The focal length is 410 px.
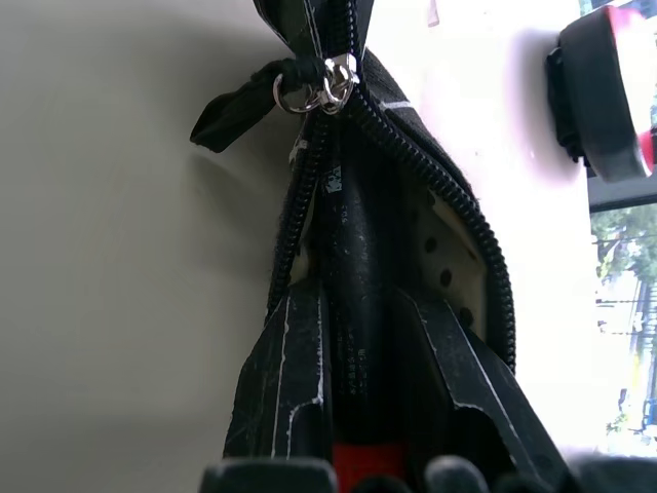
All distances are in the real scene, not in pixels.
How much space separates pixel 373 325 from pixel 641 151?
1.476 ft

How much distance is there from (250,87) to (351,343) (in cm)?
6.2

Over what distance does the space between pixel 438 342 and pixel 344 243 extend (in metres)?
0.033

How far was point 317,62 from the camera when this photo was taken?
0.274 ft

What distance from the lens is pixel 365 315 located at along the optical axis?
86mm

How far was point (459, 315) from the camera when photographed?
0.088 meters

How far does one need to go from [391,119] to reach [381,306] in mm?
41

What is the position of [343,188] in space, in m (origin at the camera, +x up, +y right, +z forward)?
(0.013, 0.005, 0.094)

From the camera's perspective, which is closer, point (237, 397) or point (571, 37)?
point (237, 397)

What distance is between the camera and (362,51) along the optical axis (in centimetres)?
8.9

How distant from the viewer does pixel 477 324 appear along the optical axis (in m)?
0.085

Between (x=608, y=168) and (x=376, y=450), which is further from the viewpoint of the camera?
(x=608, y=168)

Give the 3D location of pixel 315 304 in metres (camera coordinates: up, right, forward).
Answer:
(-0.011, -0.001, 0.080)

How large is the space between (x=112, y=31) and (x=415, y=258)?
0.103 meters

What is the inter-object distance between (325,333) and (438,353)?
1.9cm

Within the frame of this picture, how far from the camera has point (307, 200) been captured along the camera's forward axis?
0.094m

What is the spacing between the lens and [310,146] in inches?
3.59

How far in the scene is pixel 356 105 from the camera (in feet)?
0.281

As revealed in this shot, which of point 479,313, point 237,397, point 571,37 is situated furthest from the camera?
point 571,37

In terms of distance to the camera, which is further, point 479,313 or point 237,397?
point 479,313

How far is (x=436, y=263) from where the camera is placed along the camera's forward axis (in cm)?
9.7

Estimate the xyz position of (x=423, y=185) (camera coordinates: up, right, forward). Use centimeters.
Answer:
(1.4, 2.4, 9.6)

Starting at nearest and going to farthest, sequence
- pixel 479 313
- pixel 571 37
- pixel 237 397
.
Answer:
pixel 237 397 → pixel 479 313 → pixel 571 37
